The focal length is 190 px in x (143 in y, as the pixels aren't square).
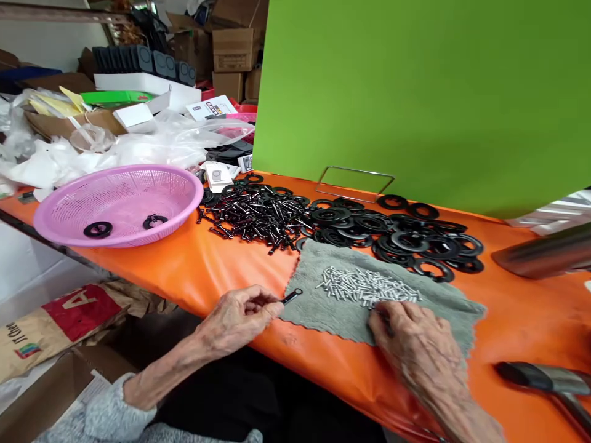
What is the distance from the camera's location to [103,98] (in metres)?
0.44

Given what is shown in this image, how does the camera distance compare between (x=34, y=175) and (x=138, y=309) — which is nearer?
(x=34, y=175)

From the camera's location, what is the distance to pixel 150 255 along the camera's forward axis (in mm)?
312

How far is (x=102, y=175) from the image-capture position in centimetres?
33.0

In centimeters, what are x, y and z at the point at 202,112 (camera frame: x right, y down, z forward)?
(-35.9, -59.4, 70.9)

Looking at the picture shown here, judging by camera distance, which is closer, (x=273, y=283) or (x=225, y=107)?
(x=273, y=283)

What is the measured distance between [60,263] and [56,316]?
0.23 m

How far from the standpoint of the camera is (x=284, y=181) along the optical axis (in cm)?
60.5

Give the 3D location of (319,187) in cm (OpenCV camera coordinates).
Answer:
(5.8, -12.8, 61.4)

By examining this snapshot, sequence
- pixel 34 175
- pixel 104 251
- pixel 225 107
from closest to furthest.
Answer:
pixel 104 251
pixel 34 175
pixel 225 107

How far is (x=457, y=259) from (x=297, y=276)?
29.6cm

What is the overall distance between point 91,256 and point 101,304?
337 mm

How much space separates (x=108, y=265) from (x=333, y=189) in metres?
0.61

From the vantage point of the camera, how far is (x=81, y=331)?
358 millimetres

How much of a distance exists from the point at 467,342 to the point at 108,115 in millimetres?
992

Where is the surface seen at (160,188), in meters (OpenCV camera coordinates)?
(-0.359, -0.123, 0.443)

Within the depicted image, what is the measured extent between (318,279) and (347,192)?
0.35 meters

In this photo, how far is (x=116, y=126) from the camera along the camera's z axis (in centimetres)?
45.7

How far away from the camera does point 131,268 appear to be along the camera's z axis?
11.14 inches

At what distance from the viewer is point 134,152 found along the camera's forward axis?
1.373 feet

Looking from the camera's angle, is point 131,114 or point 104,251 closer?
point 104,251

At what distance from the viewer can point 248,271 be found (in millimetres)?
347

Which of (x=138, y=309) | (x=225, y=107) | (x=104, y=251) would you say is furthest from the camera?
(x=225, y=107)
